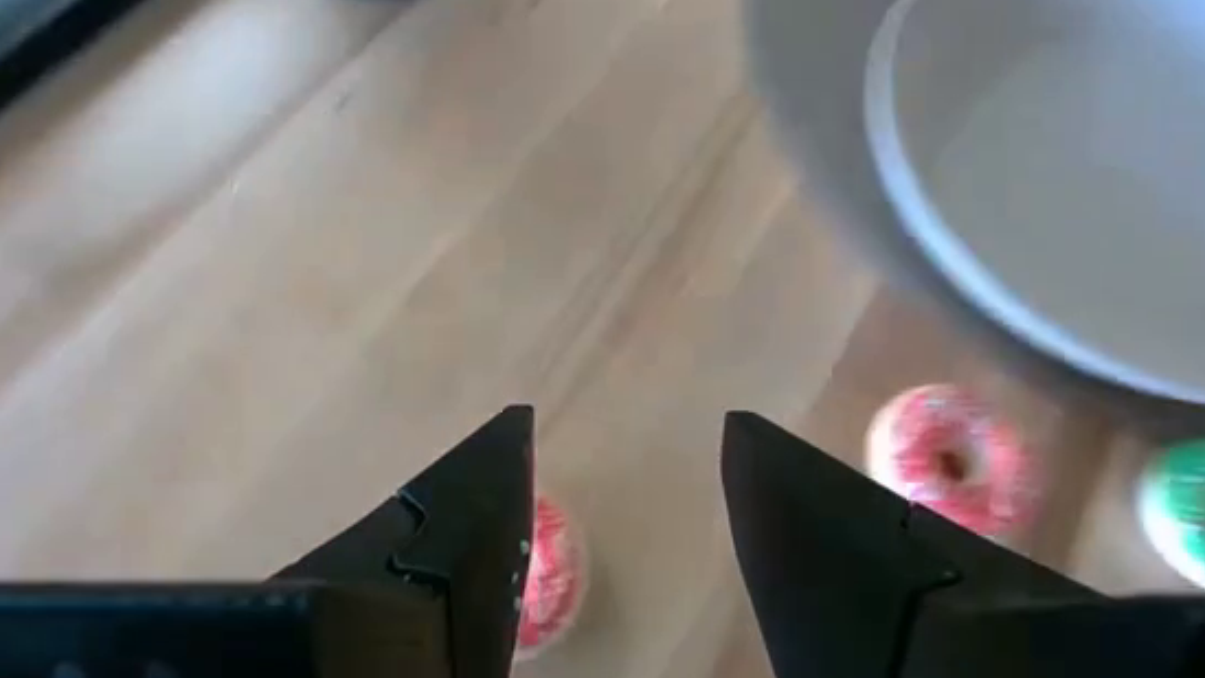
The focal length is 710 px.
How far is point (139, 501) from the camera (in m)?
0.216
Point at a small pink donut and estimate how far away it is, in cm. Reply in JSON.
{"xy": [947, 455], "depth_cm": 21.4}
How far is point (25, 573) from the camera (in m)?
0.207
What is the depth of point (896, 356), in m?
0.237
